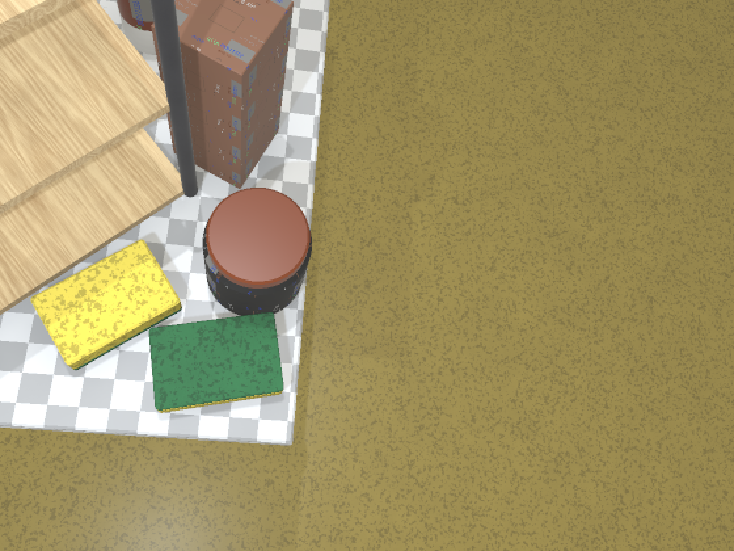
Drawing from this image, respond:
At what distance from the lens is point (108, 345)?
61.1cm

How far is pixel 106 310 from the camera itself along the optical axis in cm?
61.0

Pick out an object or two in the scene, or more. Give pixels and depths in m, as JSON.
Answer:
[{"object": "jar", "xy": [256, 251], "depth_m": 0.566}, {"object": "sponge", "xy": [215, 361], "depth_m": 0.618}]

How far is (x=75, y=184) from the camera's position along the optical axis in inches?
25.75

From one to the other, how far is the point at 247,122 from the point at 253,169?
12.1cm

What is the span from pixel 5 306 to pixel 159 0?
331 mm

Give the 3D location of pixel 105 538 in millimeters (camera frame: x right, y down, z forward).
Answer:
(-399, 399, 1178)

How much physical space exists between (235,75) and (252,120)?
0.090m

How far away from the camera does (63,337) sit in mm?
599

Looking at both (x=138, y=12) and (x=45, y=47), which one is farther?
(x=138, y=12)

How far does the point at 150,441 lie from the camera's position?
1.225 metres

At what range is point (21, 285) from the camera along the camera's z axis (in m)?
0.624

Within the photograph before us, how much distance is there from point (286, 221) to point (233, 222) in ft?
0.130

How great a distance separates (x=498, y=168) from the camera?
1.464 metres

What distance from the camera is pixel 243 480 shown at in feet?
4.043

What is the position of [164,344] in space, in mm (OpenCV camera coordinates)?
(-164, 55, 615)
